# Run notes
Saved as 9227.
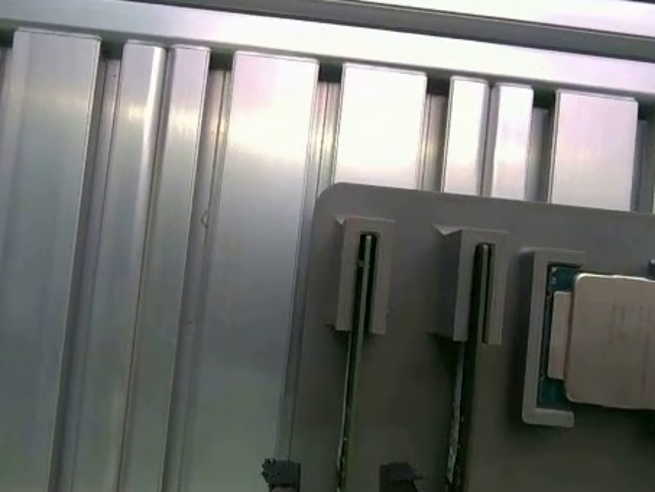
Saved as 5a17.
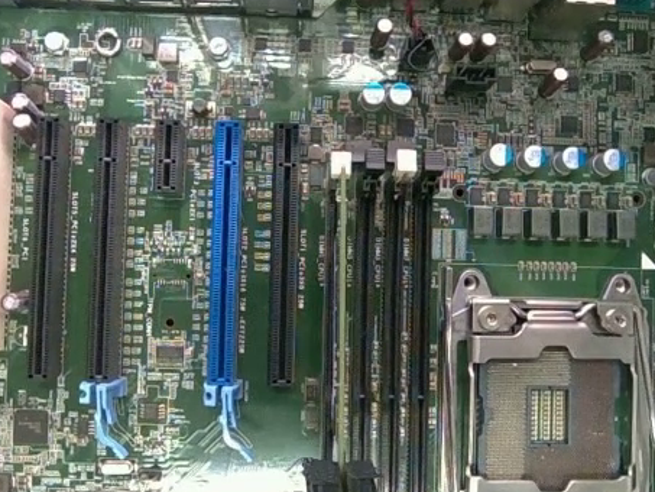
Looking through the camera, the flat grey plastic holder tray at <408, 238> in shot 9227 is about 0.200 metres away.
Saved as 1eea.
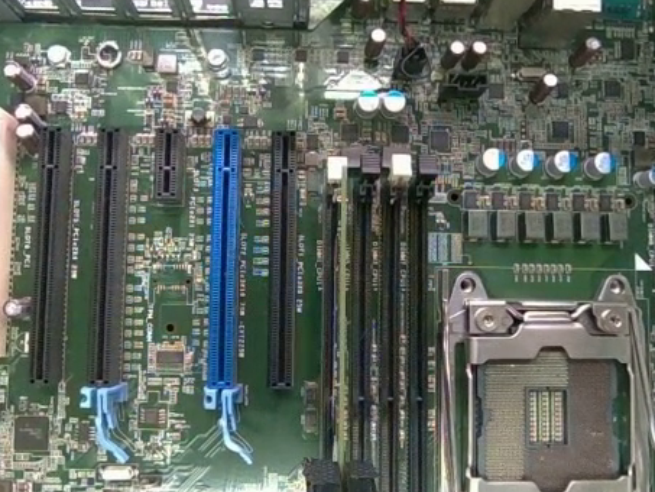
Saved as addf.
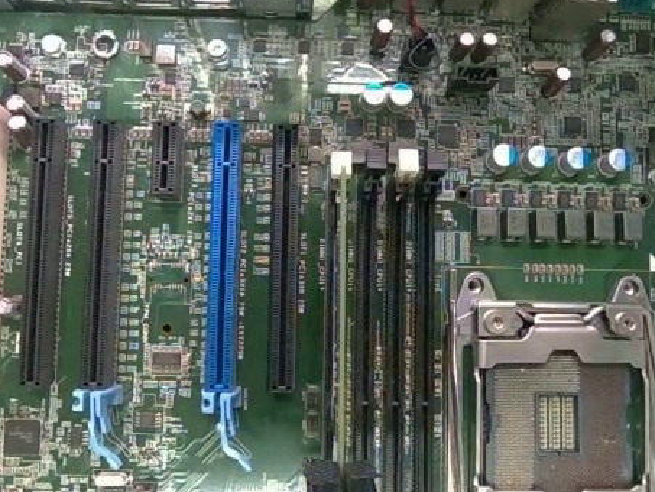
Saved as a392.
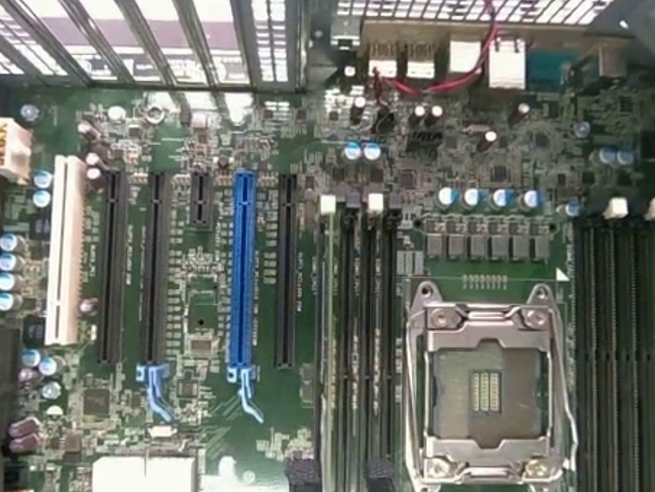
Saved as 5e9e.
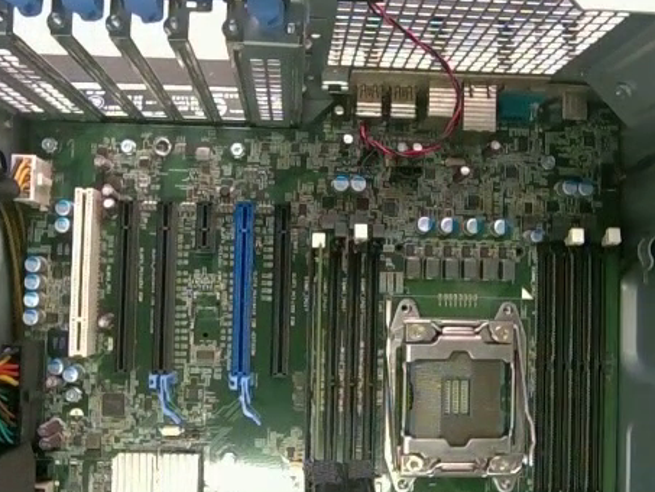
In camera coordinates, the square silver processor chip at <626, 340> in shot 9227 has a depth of 0.187 metres.
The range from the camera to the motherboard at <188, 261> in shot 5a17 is 0.203 metres.
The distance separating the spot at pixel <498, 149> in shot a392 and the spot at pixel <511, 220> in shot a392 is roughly 0.036 metres.
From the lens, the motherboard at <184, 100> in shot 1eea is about 0.213 metres away.
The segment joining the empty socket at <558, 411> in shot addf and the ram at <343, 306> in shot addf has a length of 0.084 metres.
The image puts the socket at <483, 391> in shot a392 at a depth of 0.271 metres.
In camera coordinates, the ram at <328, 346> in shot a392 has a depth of 0.270 metres.
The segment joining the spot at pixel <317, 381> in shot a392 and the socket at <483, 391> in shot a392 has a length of 0.079 metres.
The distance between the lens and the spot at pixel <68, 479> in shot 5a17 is 0.195 metres.
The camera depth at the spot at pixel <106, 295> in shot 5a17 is 0.197 metres.
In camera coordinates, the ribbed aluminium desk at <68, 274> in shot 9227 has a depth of 0.197 metres.
